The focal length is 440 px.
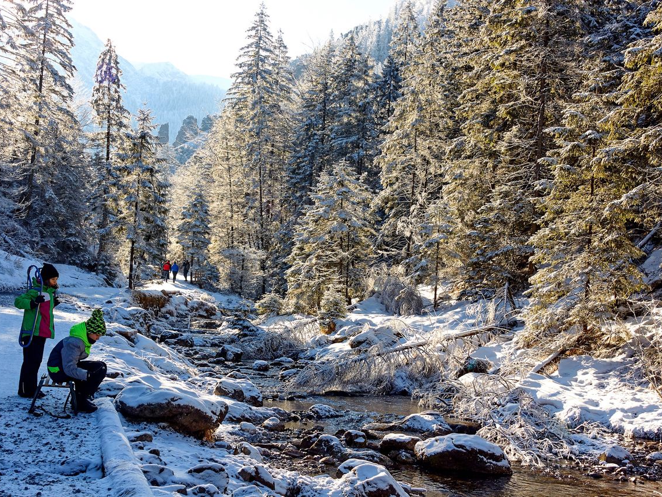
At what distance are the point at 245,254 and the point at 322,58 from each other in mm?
20005

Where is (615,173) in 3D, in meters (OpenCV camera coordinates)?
(7.48, -1.98, 11.77)

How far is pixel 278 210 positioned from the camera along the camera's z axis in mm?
40084

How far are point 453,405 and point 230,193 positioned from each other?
112 ft

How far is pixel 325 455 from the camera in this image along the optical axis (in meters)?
7.88

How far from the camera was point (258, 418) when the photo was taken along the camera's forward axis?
9597 mm

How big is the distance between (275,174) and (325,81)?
9.10 metres

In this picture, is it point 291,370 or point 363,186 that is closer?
point 291,370

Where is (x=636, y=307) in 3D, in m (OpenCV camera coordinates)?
(7.94, 1.54, 11.62)

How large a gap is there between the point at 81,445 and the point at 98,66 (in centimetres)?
3277

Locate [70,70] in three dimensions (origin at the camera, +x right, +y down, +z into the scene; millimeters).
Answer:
(-17191, -11776, 29210)

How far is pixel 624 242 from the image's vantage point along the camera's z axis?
440 inches

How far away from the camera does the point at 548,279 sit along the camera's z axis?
12.2m

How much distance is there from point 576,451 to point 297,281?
1488 cm

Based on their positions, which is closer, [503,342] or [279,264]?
[503,342]

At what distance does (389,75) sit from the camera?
38603 mm

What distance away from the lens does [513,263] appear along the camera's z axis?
16.0 m

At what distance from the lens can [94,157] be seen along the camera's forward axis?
119 feet

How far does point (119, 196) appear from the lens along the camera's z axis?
28010 mm

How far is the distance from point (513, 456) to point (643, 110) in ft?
34.5

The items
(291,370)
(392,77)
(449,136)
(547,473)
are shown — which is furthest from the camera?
(392,77)

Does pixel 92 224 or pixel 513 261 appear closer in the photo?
pixel 513 261

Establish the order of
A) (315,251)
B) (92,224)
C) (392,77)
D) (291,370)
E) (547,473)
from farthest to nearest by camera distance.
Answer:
(392,77)
(92,224)
(315,251)
(291,370)
(547,473)
